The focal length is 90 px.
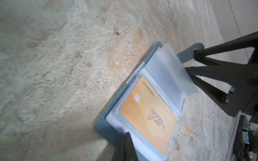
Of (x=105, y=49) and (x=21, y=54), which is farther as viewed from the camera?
(x=105, y=49)

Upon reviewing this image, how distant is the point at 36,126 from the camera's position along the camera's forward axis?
0.228 ft

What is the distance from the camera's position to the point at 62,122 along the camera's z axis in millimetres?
78

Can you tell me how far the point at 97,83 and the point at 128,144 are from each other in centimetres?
6.3

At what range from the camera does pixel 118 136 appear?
0.317 ft

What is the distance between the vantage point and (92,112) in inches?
3.59

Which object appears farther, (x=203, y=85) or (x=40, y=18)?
(x=203, y=85)

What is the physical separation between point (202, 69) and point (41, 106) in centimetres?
18.0

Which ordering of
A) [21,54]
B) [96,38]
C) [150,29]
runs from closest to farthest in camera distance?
1. [21,54]
2. [96,38]
3. [150,29]

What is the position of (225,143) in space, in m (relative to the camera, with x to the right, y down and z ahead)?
(0.274, 0.145, 0.244)

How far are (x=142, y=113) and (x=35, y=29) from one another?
0.131 metres

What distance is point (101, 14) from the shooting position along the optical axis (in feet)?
0.379

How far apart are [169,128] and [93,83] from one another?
0.391ft

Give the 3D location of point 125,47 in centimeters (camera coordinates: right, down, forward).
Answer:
(0.2, -5.0, 12.6)

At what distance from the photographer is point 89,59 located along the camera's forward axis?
98 millimetres

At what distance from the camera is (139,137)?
0.103m

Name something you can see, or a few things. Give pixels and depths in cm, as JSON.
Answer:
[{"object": "gold credit card", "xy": [146, 118], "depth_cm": 11.1}]

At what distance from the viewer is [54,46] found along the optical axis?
8.4 cm
